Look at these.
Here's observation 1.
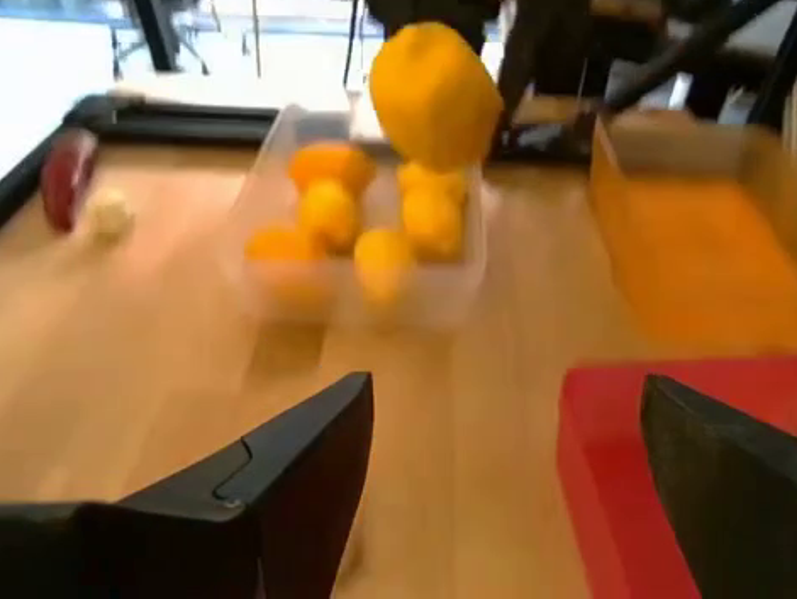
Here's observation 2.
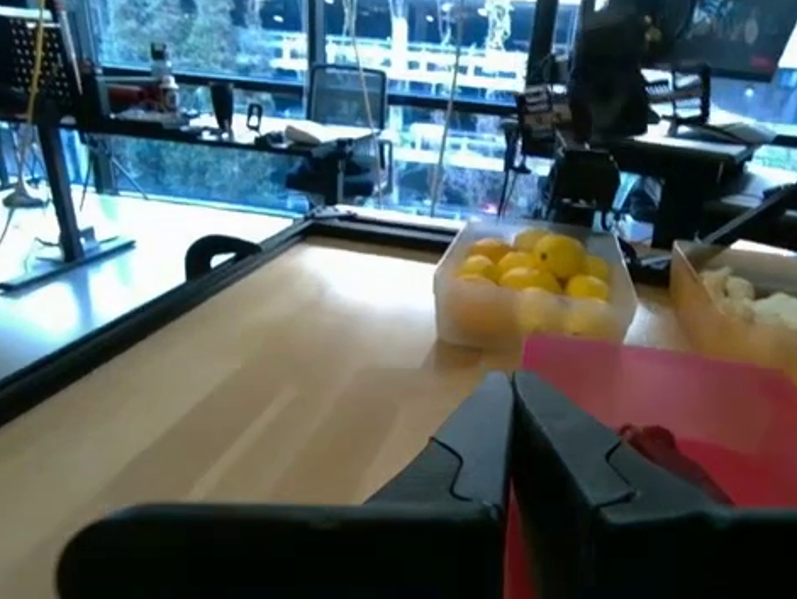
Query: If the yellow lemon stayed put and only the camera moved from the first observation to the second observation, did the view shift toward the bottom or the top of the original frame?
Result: the top
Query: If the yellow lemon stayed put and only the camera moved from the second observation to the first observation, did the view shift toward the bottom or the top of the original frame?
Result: the bottom
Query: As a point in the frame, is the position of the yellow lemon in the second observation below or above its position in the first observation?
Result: below
